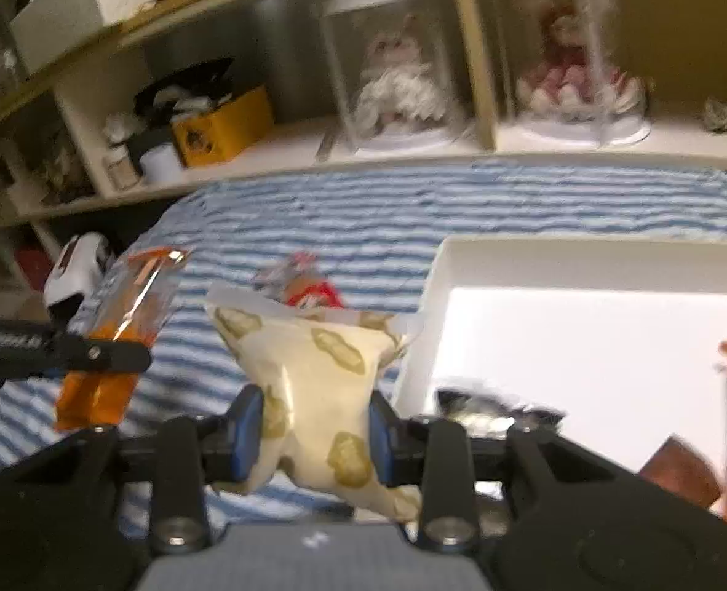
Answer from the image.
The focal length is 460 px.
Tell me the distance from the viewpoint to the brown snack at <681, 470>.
about 20.7 cm

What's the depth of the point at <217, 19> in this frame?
about 77.6 cm

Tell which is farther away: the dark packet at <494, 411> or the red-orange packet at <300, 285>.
the red-orange packet

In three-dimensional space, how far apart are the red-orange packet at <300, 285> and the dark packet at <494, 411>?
about 19.6 cm

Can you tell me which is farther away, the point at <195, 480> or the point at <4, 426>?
the point at <4, 426>

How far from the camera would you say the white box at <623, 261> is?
about 31.4 cm

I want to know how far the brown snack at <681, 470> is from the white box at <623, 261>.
about 16.6 cm

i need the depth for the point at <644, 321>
about 30.2 cm

